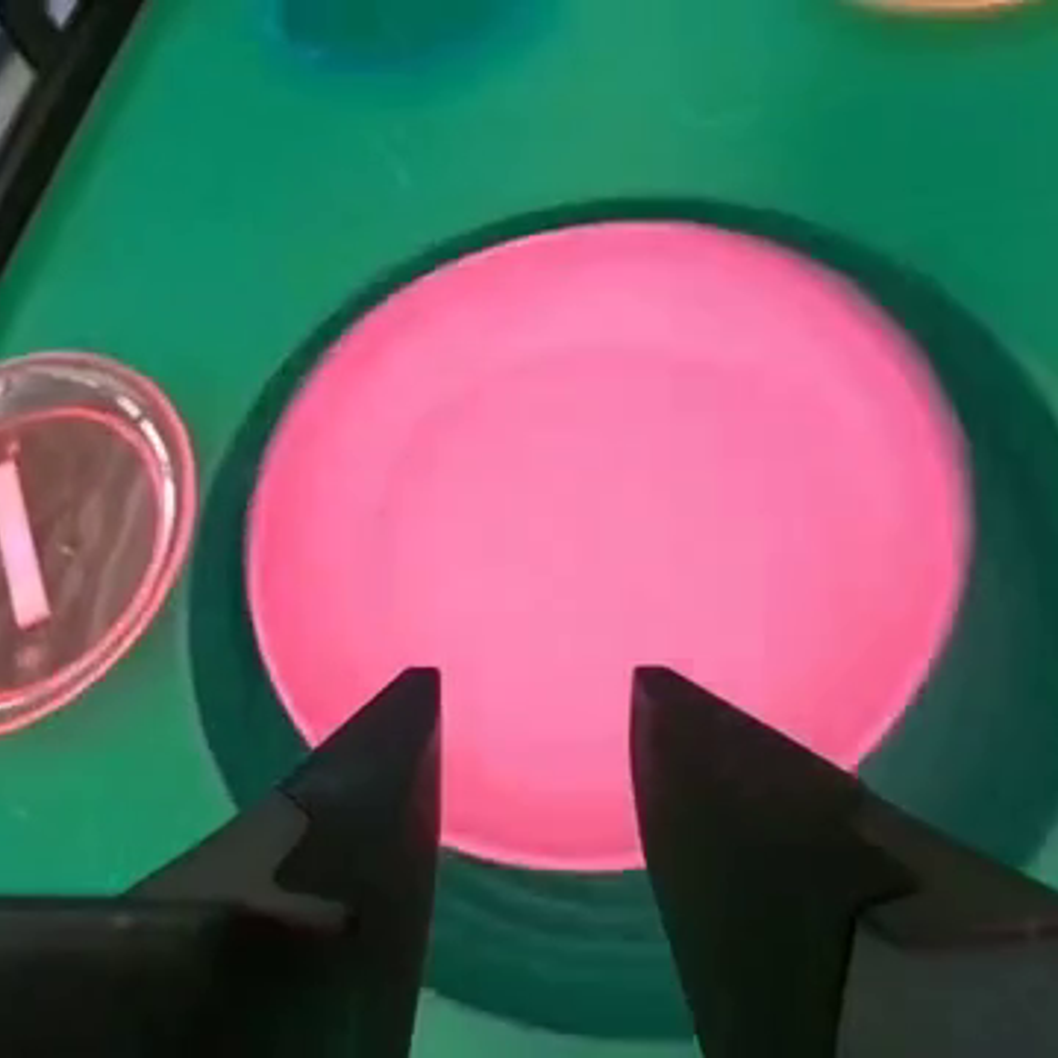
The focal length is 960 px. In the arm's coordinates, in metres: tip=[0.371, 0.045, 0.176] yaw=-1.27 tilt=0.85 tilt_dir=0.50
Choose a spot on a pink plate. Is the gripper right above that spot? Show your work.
Pink plate: at (615, 456)
Going straight down, the gripper lands at: (616, 890)
Error right in the picture ≈ 0.010 m
Error up in the picture ≈ 0.129 m
Picture right, in the arm's axes = (cos(yaw), sin(yaw)) = (cos(-1.27), sin(-1.27)) = (0.296, -0.955)
Picture up, in the arm's axes = (-sin(yaw), cos(yaw)) = (0.955, 0.296)
Move = error right * picture right + error up * picture up = 0.010 * (0.296, -0.955) + 0.129 * (0.955, 0.296) = (0.126, 0.029) m
Target = tip + move = (0.371, 0.045) + (0.126, 0.029) = (0.497, 0.074) m
Length of the move = sqrt(0.126^2 + 0.029^2) = 0.129 m
Lined up (within 0.02 m)? 0.129 >= 0.02, so no
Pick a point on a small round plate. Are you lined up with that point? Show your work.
Small round plate: at (7, 533)
Going straight down, the gripper lands at: (616, 890)
Error right in the picture ≈ -0.223 m
Error up in the picture ≈ 0.138 m
Picture right, in the arm's axes = (cos(yaw), sin(yaw)) = (cos(-1.27), sin(-1.27)) = (0.296, -0.955)
Picture up, in the arm's axes = (-sin(yaw), cos(yaw)) = (0.955, 0.296)
Move = error right * picture right + error up * picture up = -0.223 * (0.296, -0.955) + 0.138 * (0.955, 0.296) = (0.066, 0.254) m
Target = tip + move = (0.371, 0.045) + (0.066, 0.254) = (0.437, 0.299) m
Length of the move = sqrt(0.066^2 + 0.254^2) = 0.262 m
Lined up (within 0.02 m)? 0.262 >= 0.02, so no
